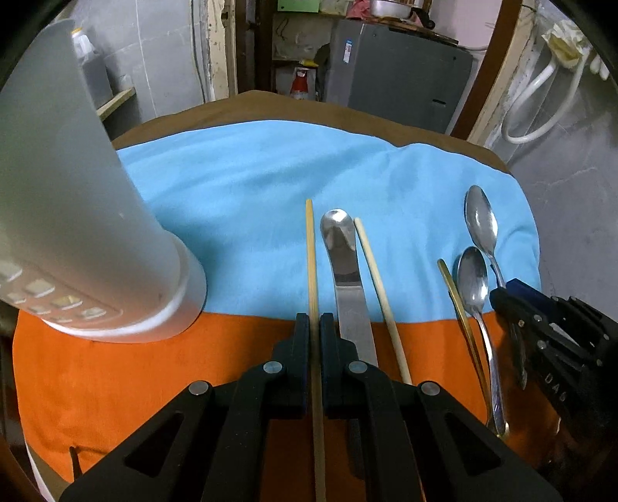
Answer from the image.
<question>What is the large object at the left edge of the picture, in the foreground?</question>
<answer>A whitish plastic container</answer>
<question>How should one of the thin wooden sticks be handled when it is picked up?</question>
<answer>Grip it gently near the middle</answer>
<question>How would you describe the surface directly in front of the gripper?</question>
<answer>It is a surface covered in light blue and orange, with a brown edge at the back.</answer>
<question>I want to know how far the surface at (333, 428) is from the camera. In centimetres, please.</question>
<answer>Roughly 9.4 cm</answer>
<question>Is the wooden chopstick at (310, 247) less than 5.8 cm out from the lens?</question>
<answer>No</answer>
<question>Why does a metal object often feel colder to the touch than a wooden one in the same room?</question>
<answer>Metal conducts heat away from the skin more quickly than wood does.</answer>
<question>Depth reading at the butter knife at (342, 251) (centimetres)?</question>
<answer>Roughly 13.8 cm</answer>
